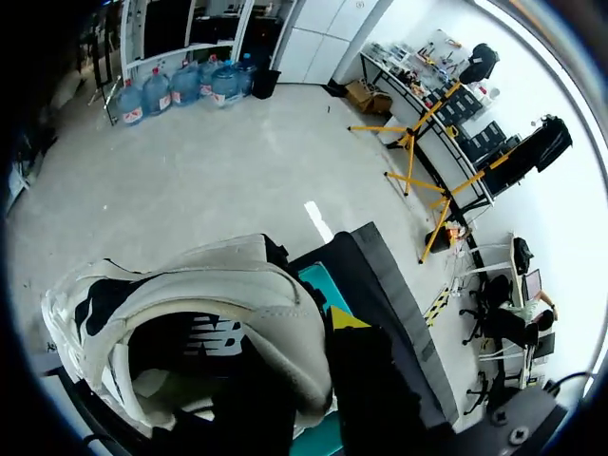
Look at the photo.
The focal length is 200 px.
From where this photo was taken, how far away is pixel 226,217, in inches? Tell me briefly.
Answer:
In this image, the depth of pixel 226,217 is roughly 45.2 in.
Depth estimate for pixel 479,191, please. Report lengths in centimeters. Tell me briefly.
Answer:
Along the camera's viewing axis, pixel 479,191 is 177.9 cm out.
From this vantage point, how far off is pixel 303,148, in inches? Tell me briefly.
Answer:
The camera sees pixel 303,148 at a depth of 63.1 in.
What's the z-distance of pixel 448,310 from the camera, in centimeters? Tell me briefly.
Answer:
The camera sees pixel 448,310 at a depth of 160.8 cm.
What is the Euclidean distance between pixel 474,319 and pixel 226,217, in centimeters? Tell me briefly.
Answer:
Straight-line distance, pixel 474,319 to pixel 226,217: 288.8 cm.
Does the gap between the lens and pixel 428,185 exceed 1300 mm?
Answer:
yes
